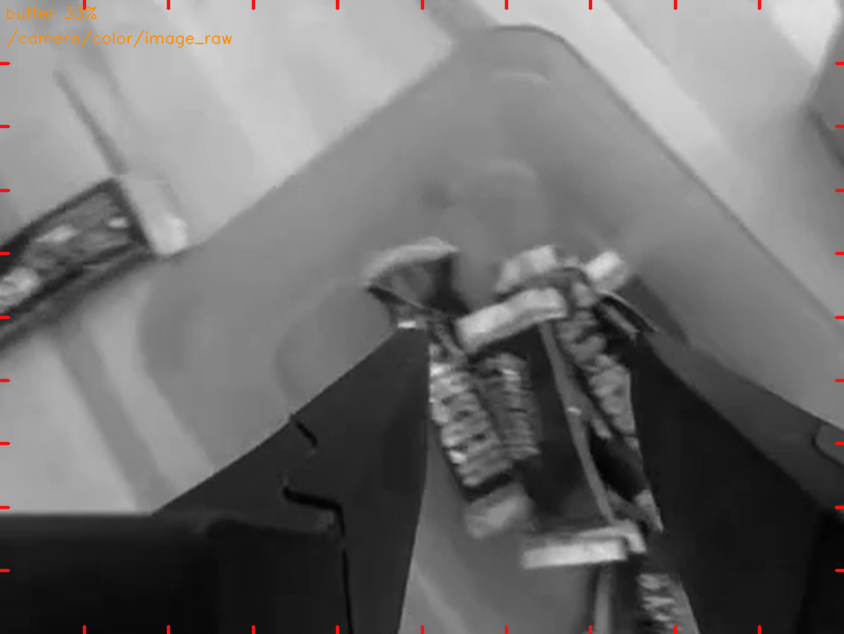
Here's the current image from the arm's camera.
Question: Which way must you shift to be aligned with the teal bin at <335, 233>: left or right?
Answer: left

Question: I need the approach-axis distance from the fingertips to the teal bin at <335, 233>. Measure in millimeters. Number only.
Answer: 108

